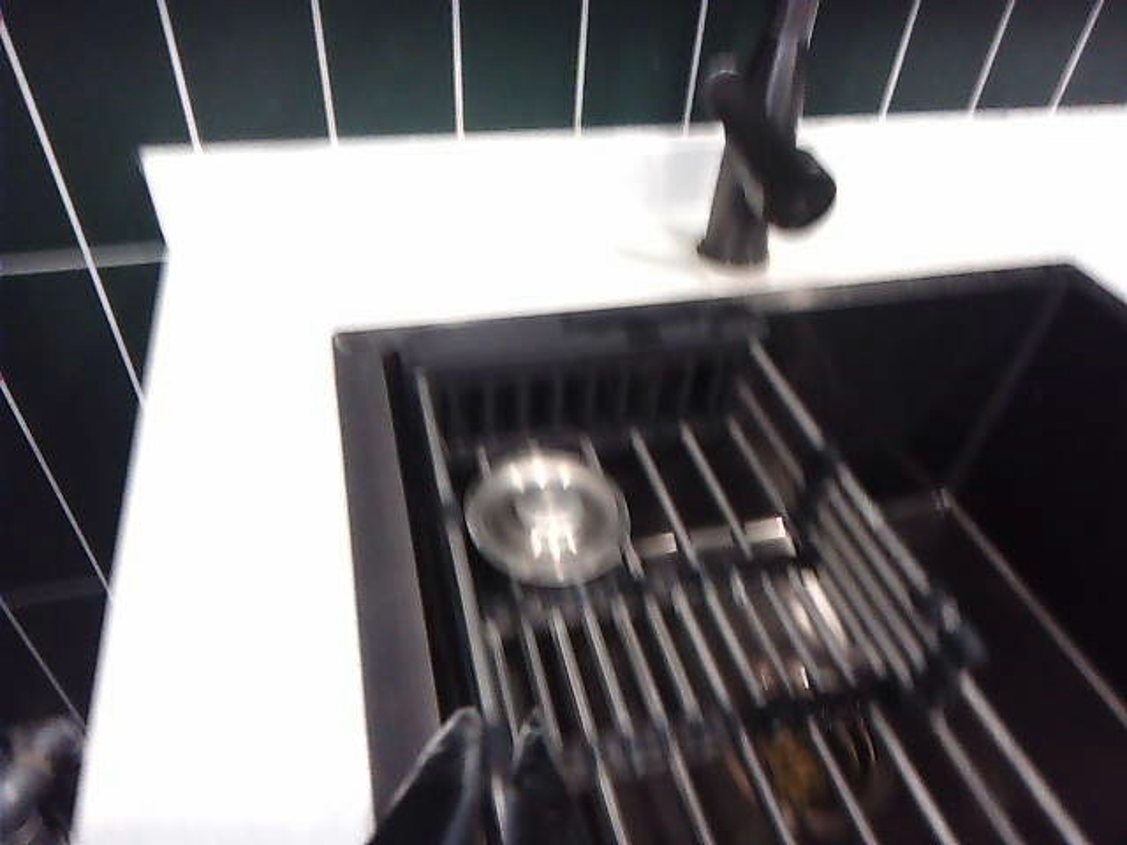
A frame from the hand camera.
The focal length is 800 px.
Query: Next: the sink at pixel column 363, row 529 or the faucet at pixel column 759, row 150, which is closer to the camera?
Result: The sink is closer.
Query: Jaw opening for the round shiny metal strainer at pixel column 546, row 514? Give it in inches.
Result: 3.4 in or so.
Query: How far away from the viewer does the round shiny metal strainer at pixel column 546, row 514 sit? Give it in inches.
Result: The round shiny metal strainer at pixel column 546, row 514 sits about 16.3 in away.
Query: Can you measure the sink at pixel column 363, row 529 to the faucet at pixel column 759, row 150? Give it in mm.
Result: I'd say 273 mm.
